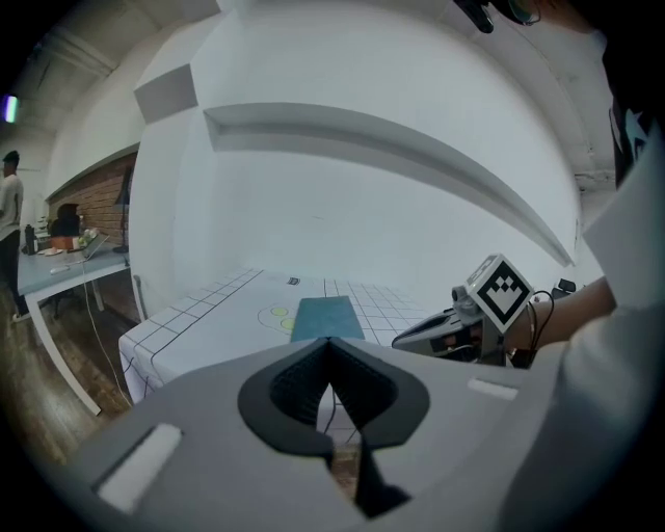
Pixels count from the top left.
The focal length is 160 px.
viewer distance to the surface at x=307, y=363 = 3 in
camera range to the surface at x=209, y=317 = 12 in
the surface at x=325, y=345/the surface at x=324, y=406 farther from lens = the surface at x=324, y=406
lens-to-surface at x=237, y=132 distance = 23 in
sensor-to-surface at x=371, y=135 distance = 24 in
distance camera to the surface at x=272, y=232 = 28 in
